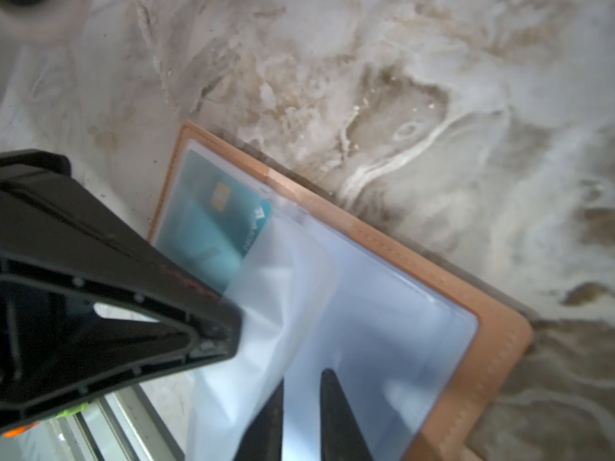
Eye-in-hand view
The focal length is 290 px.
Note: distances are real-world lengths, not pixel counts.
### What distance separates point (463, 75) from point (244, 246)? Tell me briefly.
Approximately 97 mm.

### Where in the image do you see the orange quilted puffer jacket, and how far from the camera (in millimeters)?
I don't see an orange quilted puffer jacket.

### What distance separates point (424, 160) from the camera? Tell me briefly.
I'd say 98 mm.

